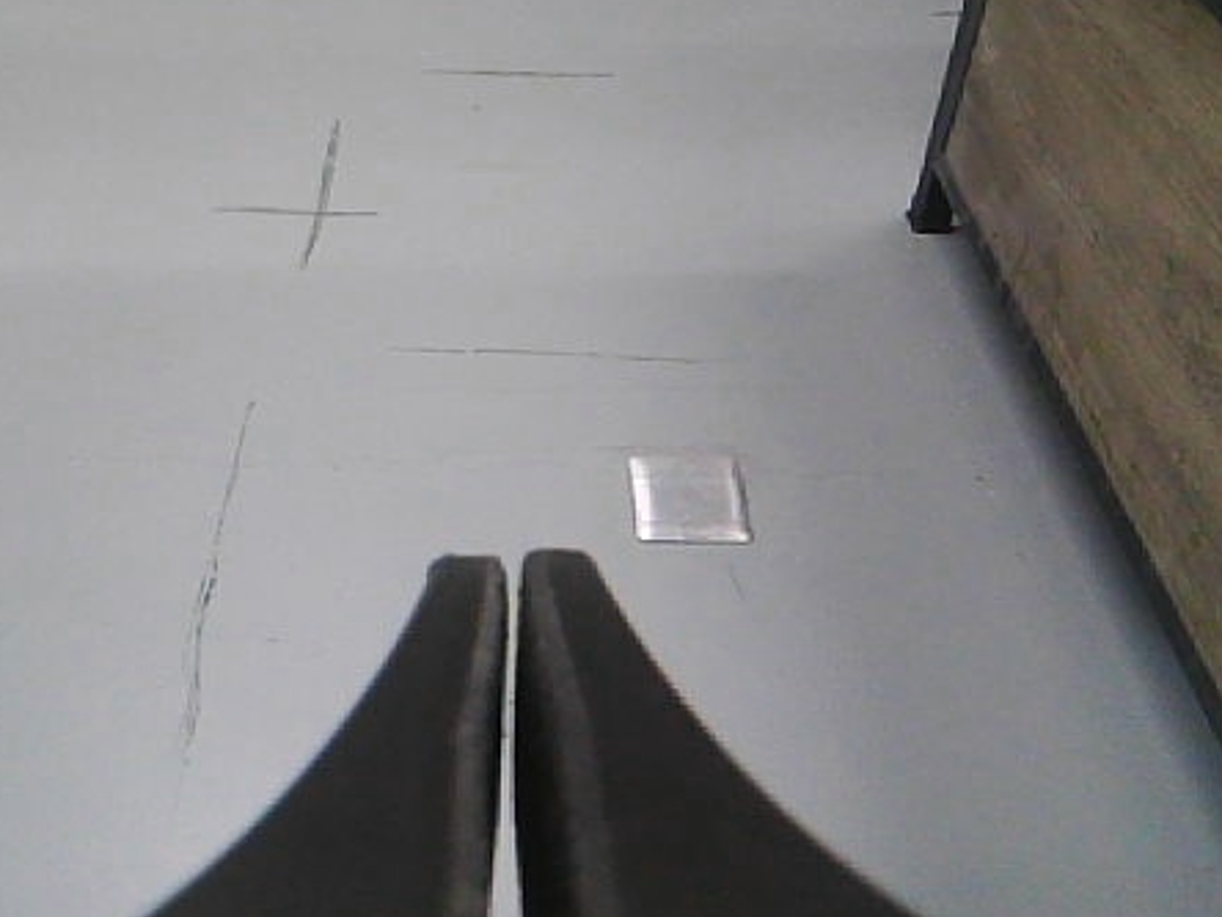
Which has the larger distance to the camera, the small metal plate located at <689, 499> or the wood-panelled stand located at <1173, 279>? The small metal plate
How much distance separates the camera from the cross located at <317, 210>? 183.7 centimetres
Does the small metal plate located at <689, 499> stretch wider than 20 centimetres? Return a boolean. False
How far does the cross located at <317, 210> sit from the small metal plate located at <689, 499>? 69.7 centimetres
